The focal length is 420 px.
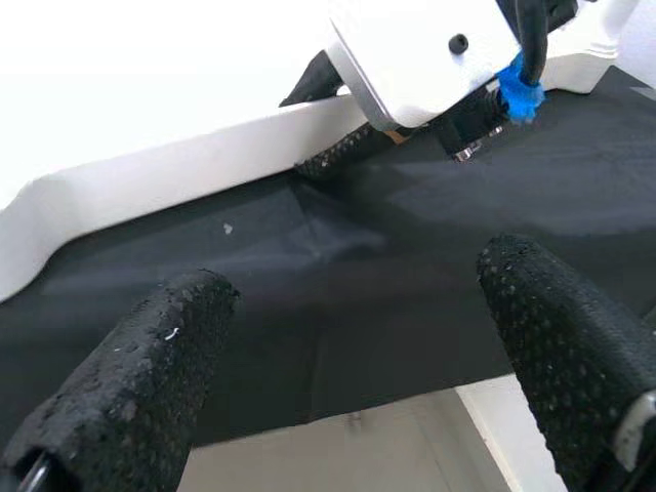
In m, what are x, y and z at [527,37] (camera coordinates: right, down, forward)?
(0.053, -0.056, 0.112)

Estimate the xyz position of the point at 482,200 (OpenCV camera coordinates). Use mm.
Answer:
(93, -27, 258)

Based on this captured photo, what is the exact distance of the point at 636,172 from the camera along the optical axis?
30.5 cm

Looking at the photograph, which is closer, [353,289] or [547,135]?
[353,289]

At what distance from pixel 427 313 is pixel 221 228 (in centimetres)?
12.5

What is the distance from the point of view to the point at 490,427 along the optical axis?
0.763m

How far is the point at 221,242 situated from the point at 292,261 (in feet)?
0.129

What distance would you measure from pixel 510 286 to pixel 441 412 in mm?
872

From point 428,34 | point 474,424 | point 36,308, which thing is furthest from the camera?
point 474,424

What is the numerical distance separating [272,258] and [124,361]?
6.03 inches

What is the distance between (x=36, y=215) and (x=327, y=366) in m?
0.164

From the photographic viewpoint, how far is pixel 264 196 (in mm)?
244

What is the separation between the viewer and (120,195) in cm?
20.1

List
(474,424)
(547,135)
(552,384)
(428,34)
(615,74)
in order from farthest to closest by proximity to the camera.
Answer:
(474,424), (615,74), (547,135), (428,34), (552,384)

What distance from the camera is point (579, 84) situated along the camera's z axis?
376mm

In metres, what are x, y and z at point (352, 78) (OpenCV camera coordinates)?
(0.006, -0.051, 0.129)

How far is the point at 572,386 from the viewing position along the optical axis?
0.066m

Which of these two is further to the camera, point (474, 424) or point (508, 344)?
point (474, 424)

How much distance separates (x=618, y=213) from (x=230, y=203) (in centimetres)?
24.6

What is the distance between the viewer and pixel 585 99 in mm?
377

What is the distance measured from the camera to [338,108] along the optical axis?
22.3cm

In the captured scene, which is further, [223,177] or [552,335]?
[223,177]

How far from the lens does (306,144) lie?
0.780 ft
